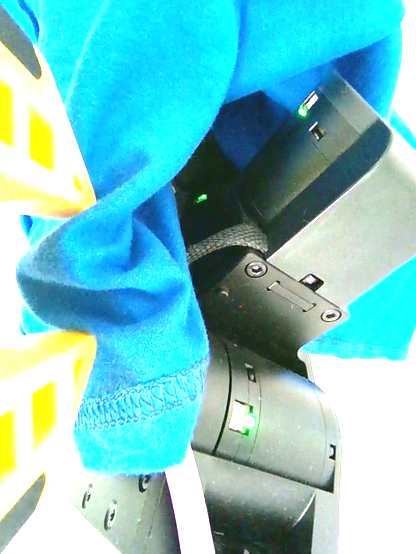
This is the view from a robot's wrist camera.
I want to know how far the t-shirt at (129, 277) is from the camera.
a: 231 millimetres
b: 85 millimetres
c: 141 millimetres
b: 85 millimetres
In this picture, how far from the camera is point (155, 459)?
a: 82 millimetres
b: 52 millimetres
a: 82 millimetres
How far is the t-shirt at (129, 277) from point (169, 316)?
14 millimetres
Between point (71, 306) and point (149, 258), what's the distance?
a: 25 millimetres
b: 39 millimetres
a: 25 millimetres
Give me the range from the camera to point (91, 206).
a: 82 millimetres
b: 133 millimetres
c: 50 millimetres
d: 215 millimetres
a: 82 millimetres
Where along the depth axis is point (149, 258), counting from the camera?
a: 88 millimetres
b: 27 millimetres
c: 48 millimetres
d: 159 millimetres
a: 88 millimetres
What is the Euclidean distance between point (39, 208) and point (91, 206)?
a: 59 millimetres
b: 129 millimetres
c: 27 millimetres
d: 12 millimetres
d: 12 millimetres
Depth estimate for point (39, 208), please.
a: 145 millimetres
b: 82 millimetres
b: 82 millimetres
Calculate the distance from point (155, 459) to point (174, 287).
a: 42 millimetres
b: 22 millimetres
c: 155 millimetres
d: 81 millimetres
a: 42 millimetres
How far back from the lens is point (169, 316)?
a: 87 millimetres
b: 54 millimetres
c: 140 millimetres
a: 87 millimetres
